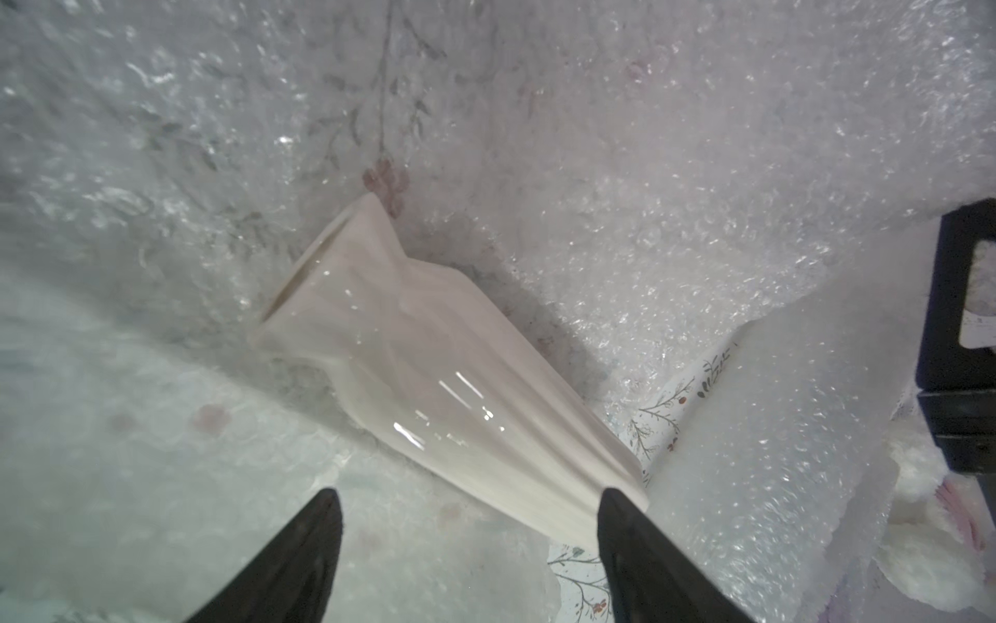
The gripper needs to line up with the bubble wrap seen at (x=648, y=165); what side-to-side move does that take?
86 mm to the right.
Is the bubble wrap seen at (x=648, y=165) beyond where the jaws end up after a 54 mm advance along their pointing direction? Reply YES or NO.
YES.
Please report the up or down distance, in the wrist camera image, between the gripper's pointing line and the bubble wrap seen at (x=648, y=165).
70 mm up.
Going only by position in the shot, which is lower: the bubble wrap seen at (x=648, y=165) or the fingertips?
The fingertips.
